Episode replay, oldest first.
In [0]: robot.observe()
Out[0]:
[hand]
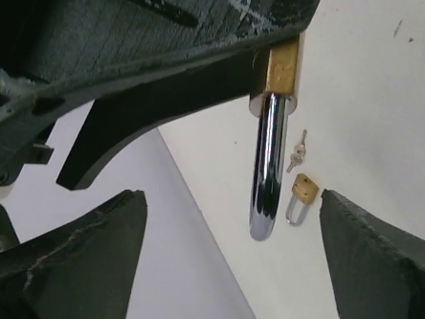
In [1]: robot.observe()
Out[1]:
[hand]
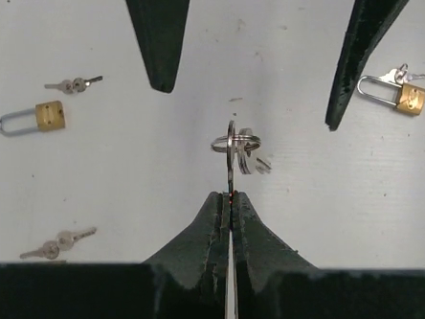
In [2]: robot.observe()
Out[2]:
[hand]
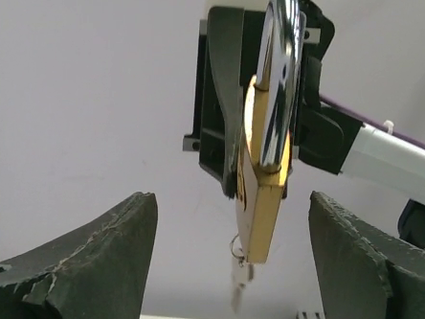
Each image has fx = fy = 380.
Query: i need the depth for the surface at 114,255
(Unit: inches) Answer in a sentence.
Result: Its depth is about 4.0 in.
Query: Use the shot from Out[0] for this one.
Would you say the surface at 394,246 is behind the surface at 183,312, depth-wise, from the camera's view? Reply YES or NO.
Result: NO
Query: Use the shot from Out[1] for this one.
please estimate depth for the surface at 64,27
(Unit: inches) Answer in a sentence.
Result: The camera is 17.1 in from the surface at 64,27.
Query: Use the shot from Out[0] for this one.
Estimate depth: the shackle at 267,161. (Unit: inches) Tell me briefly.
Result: Depth: 4.6 in.
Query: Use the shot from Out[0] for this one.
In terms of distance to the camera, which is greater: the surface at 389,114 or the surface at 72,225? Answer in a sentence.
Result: That would be the surface at 389,114.
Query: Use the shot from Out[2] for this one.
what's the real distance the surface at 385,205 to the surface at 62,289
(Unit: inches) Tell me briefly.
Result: Around 31.2 in.
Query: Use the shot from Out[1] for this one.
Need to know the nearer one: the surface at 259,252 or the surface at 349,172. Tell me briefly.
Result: Closer: the surface at 259,252
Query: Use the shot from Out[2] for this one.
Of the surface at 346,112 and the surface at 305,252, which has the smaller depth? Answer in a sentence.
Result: The surface at 346,112 sits closer.
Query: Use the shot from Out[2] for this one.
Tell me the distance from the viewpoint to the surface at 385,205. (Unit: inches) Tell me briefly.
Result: About 29.9 in.
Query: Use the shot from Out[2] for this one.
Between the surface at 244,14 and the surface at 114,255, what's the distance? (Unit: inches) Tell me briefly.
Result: ~7.3 in
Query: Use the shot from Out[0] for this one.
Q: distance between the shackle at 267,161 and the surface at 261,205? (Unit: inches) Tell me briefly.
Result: Best guess: 0.6 in.
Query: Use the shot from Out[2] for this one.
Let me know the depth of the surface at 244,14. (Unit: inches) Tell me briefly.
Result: Depth: 9.3 in.
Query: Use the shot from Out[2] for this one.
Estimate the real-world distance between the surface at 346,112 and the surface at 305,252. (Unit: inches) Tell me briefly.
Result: Around 20.8 in.
